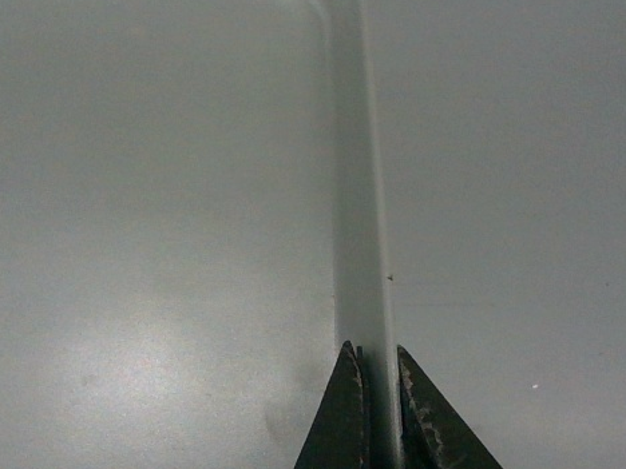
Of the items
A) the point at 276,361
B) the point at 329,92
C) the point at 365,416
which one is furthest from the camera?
the point at 329,92

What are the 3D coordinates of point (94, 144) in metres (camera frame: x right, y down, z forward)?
(-0.052, -0.021, 0.127)

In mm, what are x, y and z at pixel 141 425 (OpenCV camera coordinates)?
(-32, 36, 101)

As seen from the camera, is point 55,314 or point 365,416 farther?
point 55,314

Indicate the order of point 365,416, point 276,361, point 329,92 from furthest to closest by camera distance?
point 329,92 → point 276,361 → point 365,416

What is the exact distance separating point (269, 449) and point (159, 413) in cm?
2.2

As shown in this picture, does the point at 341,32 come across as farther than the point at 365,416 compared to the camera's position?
Yes

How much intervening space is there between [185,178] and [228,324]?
3.6cm

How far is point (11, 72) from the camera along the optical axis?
13.9cm

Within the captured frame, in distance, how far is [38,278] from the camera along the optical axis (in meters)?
0.11

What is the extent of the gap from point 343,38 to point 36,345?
3.98 inches

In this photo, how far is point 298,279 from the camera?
11.4 cm

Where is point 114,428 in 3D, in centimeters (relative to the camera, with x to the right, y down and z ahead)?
(-3.7, 3.7, 10.0)

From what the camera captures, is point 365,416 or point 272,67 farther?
point 272,67

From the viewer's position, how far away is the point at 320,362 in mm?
107

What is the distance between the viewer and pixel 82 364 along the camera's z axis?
10.5cm

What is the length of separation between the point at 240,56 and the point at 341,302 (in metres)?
0.07

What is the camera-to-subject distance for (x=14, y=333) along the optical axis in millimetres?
107

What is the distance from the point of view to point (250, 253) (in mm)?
115

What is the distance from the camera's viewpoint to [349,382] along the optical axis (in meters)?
0.09

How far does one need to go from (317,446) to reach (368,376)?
0.02m

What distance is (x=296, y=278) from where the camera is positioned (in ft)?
0.38
